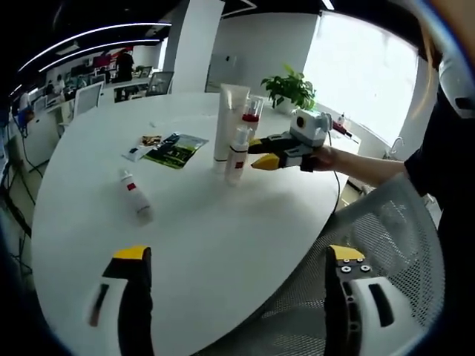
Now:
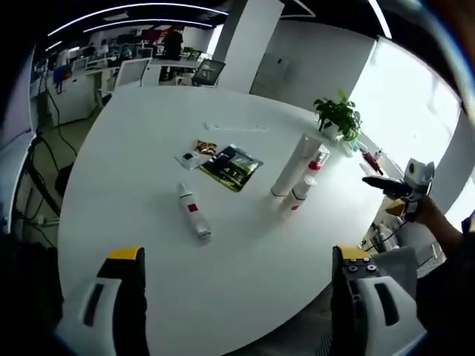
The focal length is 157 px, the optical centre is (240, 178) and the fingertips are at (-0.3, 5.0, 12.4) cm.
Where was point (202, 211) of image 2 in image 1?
[143, 191]
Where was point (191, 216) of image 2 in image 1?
[130, 195]
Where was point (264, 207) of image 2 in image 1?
[210, 176]
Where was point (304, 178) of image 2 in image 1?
[237, 128]
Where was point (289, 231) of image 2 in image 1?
[240, 193]
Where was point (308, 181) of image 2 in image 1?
[241, 129]
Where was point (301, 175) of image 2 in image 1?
[234, 127]
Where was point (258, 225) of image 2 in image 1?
[204, 193]
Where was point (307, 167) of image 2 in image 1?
[240, 119]
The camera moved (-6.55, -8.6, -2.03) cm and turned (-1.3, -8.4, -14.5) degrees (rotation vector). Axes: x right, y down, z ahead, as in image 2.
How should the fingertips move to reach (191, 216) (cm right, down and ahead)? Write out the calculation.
Same point in image 1: (130, 195)
Lens distortion: too large to triangulate
Depth by eye ≈ 25.5 cm
Right of the camera ≈ -8.4 cm
Down from the camera ≈ 6.7 cm
Offset = (right, down, depth) - fingertips = (-8.4, 6.7, 25.5) - (-0.3, 5.0, 12.4) = (-8.1, 1.7, 13.1) cm
Between the fingers? no
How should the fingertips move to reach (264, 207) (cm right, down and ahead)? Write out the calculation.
Same point in image 1: (210, 176)
Lens distortion: small
Corrected for the turn = (210, 176) rotated by (1.3, 8.4, 14.5) degrees = (235, 168)
Shift in y = 168 - 207 = -39 px
Pixels from centre = 168 - 178 = -10 px
Depth = (focal length · move down - pixels from centre · move ahead) / shift = (157 · (-8.6) - (-10) · (-2.03)) / (-39) = (-1350.2 - 20.3) / (-39) = -1370.5 / (-39) = 35.1 cm
Right of the camera ≈ 5.5 cm
Down from the camera ≈ 6.7 cm
Offset = (right, down, depth) - fingertips = (5.5, 6.7, 35.1) - (-0.3, 5.0, 12.4) = (5.8, 1.7, 22.7) cm
Between the fingers? no
